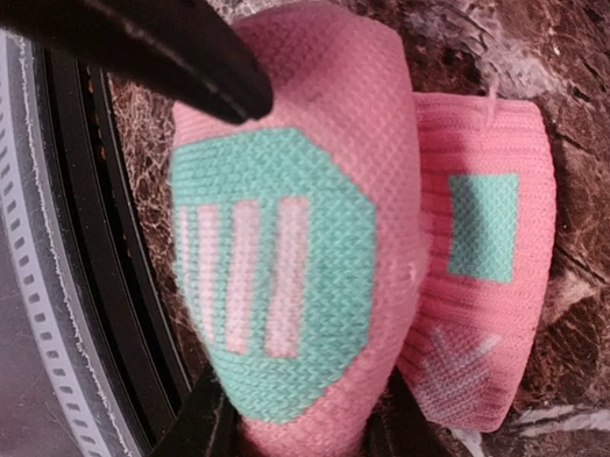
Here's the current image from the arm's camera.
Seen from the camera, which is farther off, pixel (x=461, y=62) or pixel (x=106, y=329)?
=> pixel (x=106, y=329)
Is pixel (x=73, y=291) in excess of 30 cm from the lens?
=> no
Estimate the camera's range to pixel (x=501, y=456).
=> 9.2 cm
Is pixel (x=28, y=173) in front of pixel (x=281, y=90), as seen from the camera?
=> no
